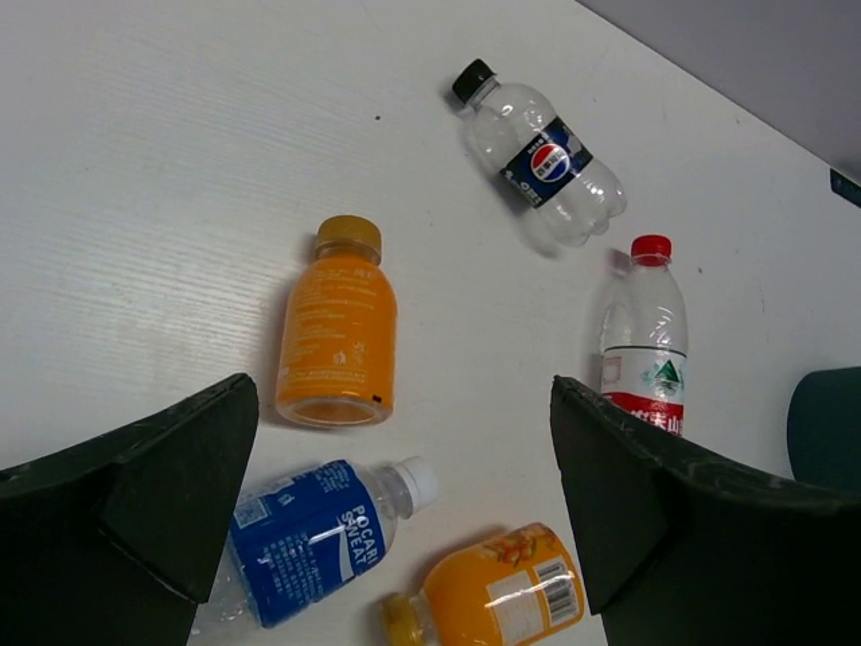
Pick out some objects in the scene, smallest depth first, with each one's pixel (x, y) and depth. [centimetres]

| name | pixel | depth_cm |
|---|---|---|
| blue Pocari Sweat bottle | [293, 543] | 25.0 |
| orange bottle | [337, 365] | 26.1 |
| orange bottle | [522, 587] | 29.8 |
| clear Pepsi bottle | [518, 135] | 37.5 |

